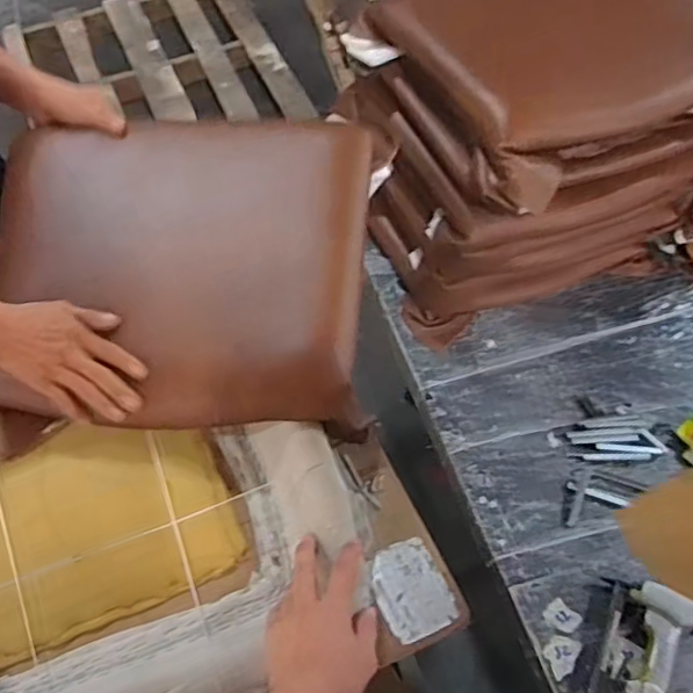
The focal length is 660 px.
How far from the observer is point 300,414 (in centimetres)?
73.3

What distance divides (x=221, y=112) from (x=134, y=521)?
220.8 centimetres

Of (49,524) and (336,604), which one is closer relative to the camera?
(336,604)

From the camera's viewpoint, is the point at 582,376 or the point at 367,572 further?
the point at 582,376

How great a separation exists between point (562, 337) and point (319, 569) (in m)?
0.747

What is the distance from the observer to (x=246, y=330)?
0.759 metres

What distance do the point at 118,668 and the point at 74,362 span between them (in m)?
0.325

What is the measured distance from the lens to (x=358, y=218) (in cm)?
82.6

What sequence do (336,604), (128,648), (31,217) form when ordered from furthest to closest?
(31,217) > (128,648) > (336,604)

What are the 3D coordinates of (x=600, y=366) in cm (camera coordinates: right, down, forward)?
(44.5, 3.9, 121.7)

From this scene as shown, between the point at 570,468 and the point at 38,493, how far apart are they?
81.5cm

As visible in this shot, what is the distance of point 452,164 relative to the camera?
1067 millimetres

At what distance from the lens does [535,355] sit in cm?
122.1

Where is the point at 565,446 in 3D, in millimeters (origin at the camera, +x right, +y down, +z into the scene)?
(361, 168, 1124)

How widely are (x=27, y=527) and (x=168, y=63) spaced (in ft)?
7.653

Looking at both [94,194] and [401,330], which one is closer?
[94,194]

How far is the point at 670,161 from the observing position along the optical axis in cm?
109.5

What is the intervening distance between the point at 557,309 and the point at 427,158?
0.380 m

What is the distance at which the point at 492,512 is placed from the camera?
1061 millimetres

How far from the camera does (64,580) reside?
65.5 centimetres

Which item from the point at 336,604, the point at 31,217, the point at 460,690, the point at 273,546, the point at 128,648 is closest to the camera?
the point at 336,604

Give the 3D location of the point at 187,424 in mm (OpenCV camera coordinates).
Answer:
(-182, 89, 736)

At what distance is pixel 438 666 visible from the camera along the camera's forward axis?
1.555 metres
